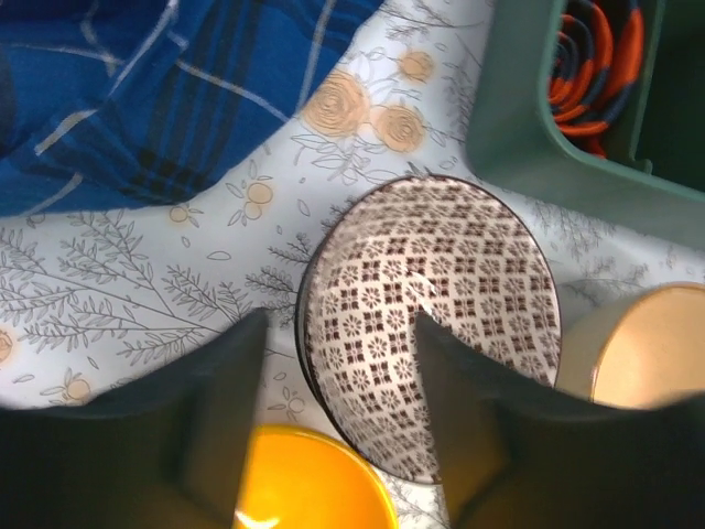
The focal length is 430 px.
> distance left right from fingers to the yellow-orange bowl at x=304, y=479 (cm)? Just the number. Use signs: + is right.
-1.7
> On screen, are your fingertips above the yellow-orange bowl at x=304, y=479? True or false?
true
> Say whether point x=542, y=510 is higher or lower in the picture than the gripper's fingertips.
lower
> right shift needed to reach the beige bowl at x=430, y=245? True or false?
true
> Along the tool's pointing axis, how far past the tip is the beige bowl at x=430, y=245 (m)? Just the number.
0.058
